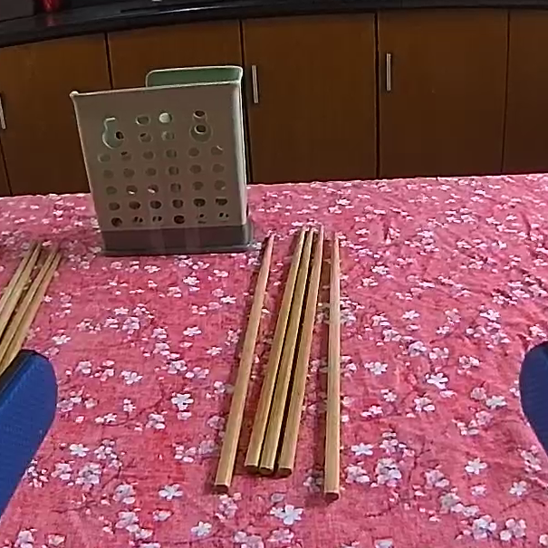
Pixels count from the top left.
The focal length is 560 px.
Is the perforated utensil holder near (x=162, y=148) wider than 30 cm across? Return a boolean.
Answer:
false
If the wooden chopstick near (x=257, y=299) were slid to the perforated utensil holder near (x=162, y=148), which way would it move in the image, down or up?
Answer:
up
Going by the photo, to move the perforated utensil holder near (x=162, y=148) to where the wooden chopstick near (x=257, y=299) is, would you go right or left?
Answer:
right
